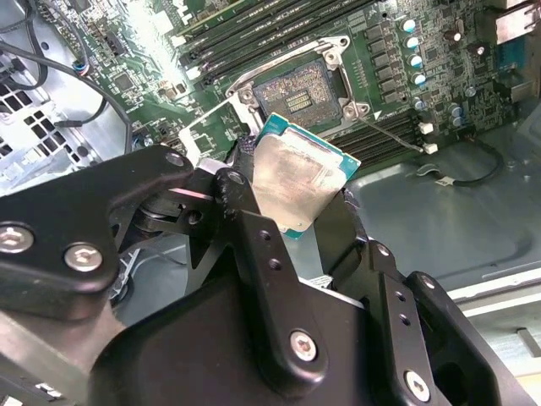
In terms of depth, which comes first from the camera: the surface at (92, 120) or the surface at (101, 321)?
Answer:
The surface at (101, 321).
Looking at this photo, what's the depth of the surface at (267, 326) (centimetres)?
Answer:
6.3 centimeters or so.
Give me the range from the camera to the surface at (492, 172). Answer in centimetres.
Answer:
24.7 centimeters or so.
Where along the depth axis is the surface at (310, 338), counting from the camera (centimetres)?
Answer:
It's 6.5 centimeters away.
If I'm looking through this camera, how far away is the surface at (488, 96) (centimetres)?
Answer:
Maybe 26.8 centimeters.
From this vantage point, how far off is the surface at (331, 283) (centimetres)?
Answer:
Maybe 12.5 centimeters.
